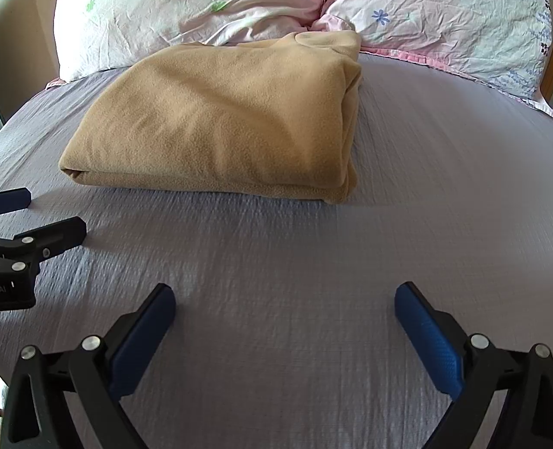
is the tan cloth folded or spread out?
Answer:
folded up
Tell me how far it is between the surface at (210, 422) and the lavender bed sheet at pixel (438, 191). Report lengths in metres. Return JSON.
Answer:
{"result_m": 0.188}
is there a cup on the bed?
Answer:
no, there's no cup in view
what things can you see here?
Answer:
a folded tan cloth, a greyish bed sheet, some patterned pillows at the back and black gripper parts with blue pads.
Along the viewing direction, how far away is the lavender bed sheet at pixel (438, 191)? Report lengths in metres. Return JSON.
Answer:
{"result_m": 0.156}
